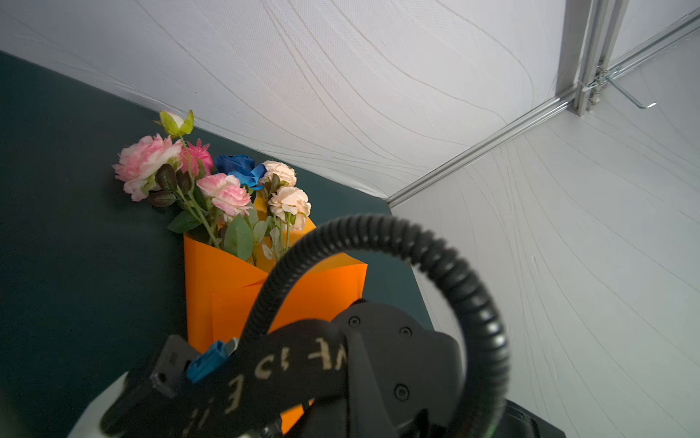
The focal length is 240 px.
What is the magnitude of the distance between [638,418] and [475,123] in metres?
0.68

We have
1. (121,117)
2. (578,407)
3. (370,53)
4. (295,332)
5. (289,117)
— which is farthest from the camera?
(578,407)

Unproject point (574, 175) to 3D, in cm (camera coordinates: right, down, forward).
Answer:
(57.1, -8.6, 61.5)

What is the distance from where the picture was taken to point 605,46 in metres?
0.48

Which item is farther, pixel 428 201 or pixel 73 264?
pixel 428 201

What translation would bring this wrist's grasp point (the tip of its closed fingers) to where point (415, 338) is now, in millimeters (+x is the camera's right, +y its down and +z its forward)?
(37, 11, 34)

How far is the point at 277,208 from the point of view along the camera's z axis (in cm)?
39.5

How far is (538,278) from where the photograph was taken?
0.63m

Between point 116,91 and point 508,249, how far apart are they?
85.8 cm

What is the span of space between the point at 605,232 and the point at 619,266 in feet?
0.24

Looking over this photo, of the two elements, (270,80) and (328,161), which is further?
(328,161)

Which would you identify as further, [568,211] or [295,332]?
[568,211]

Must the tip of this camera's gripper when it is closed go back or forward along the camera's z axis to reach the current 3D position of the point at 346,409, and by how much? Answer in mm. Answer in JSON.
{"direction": "back", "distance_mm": 31}

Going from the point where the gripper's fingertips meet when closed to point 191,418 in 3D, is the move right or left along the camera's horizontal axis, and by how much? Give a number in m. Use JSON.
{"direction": "left", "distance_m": 0.049}

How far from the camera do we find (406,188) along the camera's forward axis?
33.70 inches

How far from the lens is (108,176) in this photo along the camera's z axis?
10.60 inches

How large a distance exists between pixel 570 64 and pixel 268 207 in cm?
70.6

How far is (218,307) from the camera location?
0.822ft

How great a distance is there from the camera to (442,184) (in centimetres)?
81.5

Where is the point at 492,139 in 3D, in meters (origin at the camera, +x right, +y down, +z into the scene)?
(0.424, -0.199, 0.717)

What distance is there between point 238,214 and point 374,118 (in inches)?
13.08

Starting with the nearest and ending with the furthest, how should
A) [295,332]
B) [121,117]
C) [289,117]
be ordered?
[295,332], [121,117], [289,117]

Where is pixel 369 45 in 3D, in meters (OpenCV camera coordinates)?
(0.032, -0.226, 0.355)

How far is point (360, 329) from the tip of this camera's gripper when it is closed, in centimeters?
4.0

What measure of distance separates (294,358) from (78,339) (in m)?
0.25

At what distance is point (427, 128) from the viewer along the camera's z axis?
1.937ft

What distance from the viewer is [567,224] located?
1.992 feet
